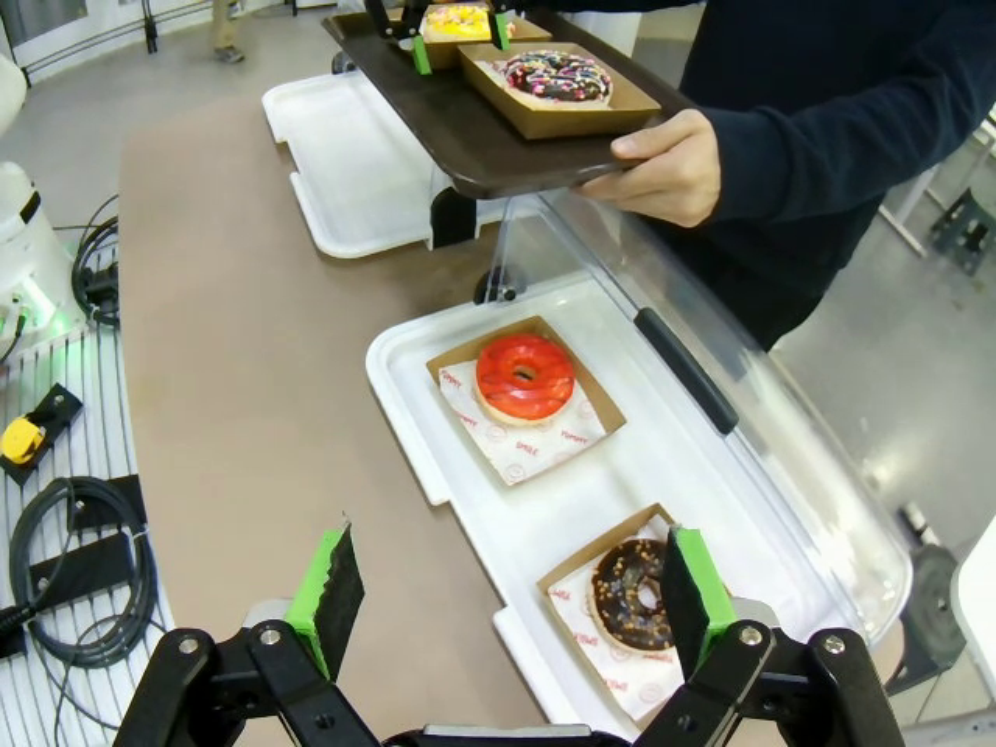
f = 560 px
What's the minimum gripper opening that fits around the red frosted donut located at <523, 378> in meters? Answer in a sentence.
Edge to edge, the red frosted donut located at <523, 378> spans 0.089 m.
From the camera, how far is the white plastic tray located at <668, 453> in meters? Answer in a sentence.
Looking through the camera, the white plastic tray located at <668, 453> is about 0.512 m away.
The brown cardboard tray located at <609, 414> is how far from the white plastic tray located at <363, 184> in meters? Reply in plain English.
Straight-line distance, the white plastic tray located at <363, 184> to the brown cardboard tray located at <609, 414>: 0.435 m.
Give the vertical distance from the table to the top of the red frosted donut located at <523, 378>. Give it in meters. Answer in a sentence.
The top of the red frosted donut located at <523, 378> is 0.042 m above the table.
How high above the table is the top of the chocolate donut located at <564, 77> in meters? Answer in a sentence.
Measured up from the table, the highest point of the chocolate donut located at <564, 77> is at 0.252 m.
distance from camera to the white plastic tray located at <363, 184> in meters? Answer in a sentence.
The white plastic tray located at <363, 184> appears at a camera distance of 0.681 m.
